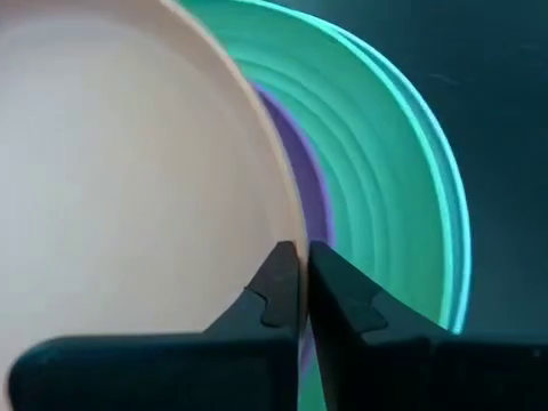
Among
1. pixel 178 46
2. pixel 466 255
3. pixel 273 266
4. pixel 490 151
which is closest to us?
pixel 273 266

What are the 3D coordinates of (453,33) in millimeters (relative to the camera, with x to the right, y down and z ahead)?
(102, -98, 211)

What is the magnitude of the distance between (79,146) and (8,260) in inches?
1.92

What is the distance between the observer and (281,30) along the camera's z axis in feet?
0.599

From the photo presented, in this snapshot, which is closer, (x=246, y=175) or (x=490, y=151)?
(x=246, y=175)

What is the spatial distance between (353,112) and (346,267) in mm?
103

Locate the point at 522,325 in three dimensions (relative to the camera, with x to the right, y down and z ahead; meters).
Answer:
(0.102, 0.050, 0.154)

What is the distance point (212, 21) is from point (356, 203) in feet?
0.398

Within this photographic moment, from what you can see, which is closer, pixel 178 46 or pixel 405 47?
pixel 178 46

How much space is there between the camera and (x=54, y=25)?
0.116 m

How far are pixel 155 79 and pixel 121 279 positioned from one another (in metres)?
0.067

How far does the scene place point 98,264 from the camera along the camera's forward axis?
124mm

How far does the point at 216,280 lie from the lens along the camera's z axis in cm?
11.9

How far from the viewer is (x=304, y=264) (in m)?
0.094

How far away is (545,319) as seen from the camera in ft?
0.503

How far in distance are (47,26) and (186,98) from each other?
52mm

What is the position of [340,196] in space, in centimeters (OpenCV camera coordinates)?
(3.1, -0.4, 17.1)

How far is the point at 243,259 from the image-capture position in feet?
0.385

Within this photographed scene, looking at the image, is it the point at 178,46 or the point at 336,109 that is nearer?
the point at 178,46

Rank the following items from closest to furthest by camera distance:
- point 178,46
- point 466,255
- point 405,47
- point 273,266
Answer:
point 273,266 → point 178,46 → point 466,255 → point 405,47

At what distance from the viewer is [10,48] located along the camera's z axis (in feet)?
0.393

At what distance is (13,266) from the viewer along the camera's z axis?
127 millimetres

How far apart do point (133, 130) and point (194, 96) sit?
0.077ft
